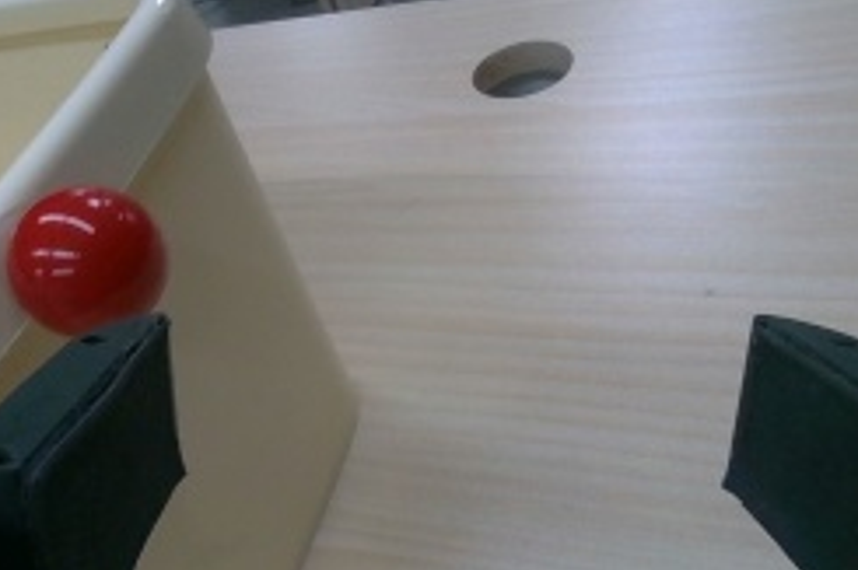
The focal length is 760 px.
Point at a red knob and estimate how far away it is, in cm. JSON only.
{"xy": [85, 260], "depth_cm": 11.9}
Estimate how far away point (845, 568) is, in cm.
7.8
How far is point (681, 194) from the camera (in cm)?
29.0
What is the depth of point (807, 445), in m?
0.083
